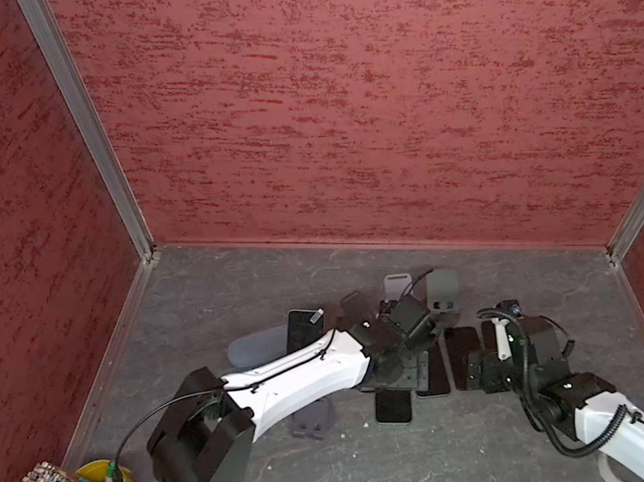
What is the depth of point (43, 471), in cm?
70.4
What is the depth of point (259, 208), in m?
1.173
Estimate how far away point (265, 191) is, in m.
1.130
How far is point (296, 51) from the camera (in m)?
0.880
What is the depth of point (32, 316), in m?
0.842
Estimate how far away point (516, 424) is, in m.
0.940
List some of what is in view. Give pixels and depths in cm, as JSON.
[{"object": "bundle of coloured pens", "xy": [43, 478], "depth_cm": 69.7}]
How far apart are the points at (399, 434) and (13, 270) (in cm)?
71.4
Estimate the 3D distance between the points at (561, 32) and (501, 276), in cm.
52.6
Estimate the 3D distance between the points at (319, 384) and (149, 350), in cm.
62.4
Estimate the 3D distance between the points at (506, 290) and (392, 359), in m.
0.593
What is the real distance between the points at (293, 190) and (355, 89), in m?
0.288
